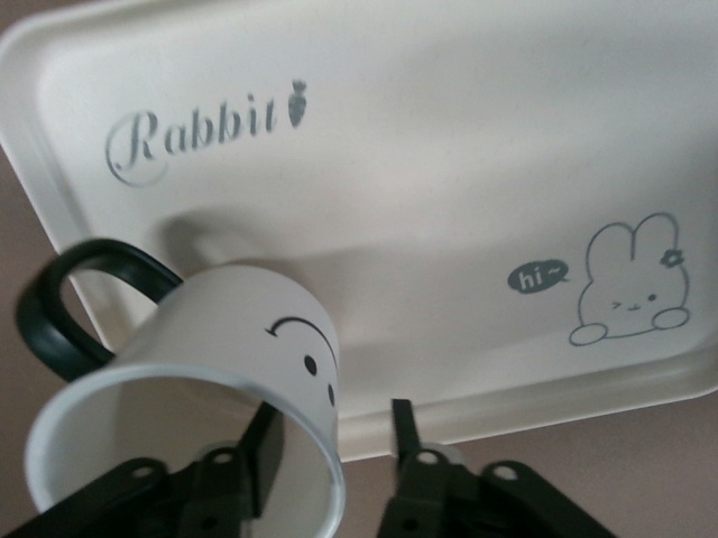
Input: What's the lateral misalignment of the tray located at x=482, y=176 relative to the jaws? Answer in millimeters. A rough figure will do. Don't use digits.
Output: Sixty-one millimetres to the right
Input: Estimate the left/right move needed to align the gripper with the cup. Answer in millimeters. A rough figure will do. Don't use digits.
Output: Twenty-seven millimetres to the left
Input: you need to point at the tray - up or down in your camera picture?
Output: Up
